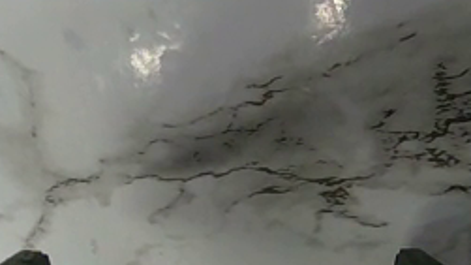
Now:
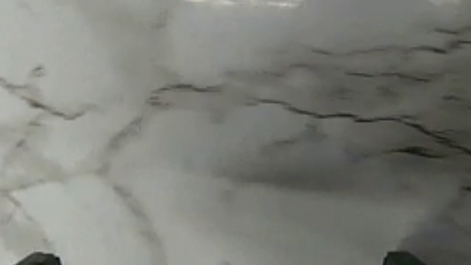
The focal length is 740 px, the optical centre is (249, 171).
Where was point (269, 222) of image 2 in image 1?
out of view
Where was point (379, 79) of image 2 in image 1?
[221, 137]
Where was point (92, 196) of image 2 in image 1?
out of view
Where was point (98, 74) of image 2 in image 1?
out of view
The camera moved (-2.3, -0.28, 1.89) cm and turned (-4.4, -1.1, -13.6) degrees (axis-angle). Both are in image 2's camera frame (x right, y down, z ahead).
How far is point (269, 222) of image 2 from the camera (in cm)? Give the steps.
Same point in image 1: out of view, so can't triangulate
Depth by eye ≈ 16.3 cm
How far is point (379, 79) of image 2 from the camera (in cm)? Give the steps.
Same point in image 1: (221, 137)
Lens distortion: small
Without the rotation = (221, 137) rotated by (4.4, 1.1, 13.6) degrees = (251, 76)
Parallax in x = 251 − 379 = -128 px
Pixels from centre = 251 − 249 = 2 px
Depth = (focal length × move right − pixels from centre × move ahead) / parallax = (740 × (-2.3) − 2 × 1.89) / (-128) = (-1702 − 3.78) / (-128) = -1705.78 / (-128) = 13.3 cm
